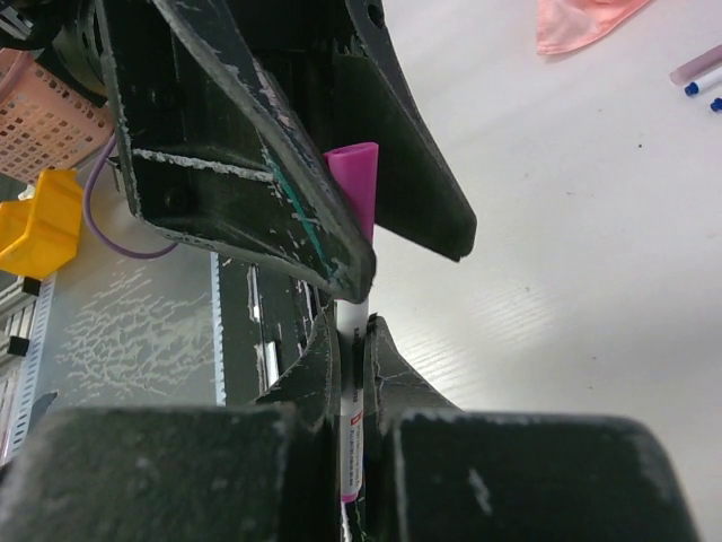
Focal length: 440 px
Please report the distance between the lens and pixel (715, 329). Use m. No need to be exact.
0.28m
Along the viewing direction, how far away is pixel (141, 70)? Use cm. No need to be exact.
12cm
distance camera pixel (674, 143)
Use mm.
334mm
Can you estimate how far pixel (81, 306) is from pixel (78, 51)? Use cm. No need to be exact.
58cm
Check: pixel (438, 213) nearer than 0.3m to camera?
Yes
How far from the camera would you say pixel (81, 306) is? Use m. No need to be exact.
0.64m
